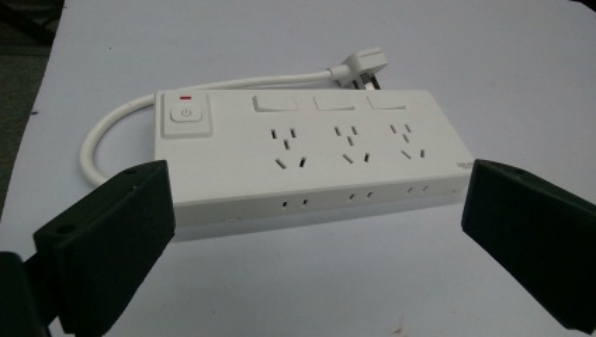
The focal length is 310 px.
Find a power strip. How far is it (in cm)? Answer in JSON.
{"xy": [271, 152], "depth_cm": 18.3}
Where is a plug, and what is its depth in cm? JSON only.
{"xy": [356, 70], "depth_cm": 24.6}
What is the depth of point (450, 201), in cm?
22.1
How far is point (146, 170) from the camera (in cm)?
8.5
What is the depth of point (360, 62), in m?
0.24
